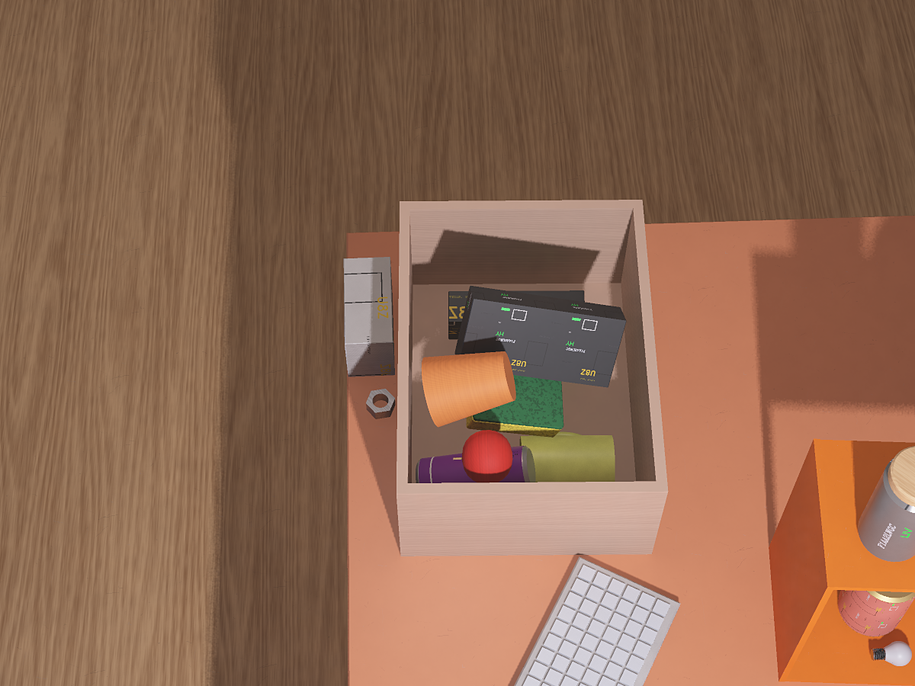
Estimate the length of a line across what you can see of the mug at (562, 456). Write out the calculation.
Real size ≈ 9.6 cm
Edge pixels: (533, 457), (614, 456)
Size in pixels = √((614 - 533)² + (457 - 456)²) = 81 px
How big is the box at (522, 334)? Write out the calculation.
Real size ≈ 19.0 cm
Edge pixels: (461, 325), (618, 348)
Size in pixels = √((618 - 461)² + (348 - 325)²) = 159 px
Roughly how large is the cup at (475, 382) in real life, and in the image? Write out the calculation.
Real size ≈ 10.1 cm
Edge pixels: (425, 393), (512, 375)
Size in pixels = √((512 - 425)² + (393 - 375)²) = 89 px
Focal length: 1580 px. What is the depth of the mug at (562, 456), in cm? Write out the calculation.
Distance = focal length × real size / size in pixels = 1580 × 9.6 / 81 = 187.3 cm
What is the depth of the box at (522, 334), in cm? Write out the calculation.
Distance = focal length × real size / size in pixels = 1580 × 19.0 / 159 = 188.8 cm
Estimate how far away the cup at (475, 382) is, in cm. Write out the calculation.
Distance = focal length × real size / size in pixels = 1580 × 10.1 / 89 = 179.3 cm
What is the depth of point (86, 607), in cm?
258.0
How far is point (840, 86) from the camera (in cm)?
316.4
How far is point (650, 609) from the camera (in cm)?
183.1
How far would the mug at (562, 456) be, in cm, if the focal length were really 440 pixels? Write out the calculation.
Distance = focal length × real size / size in pixels = 440 × 9.6 / 81 = 52.1 cm
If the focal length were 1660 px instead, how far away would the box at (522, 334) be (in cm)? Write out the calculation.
Distance = focal length × real size / size in pixels = 1660 × 19.0 / 159 = 198.4 cm
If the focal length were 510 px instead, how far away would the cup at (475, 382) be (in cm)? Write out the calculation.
Distance = focal length × real size / size in pixels = 510 × 10.1 / 89 = 57.9 cm
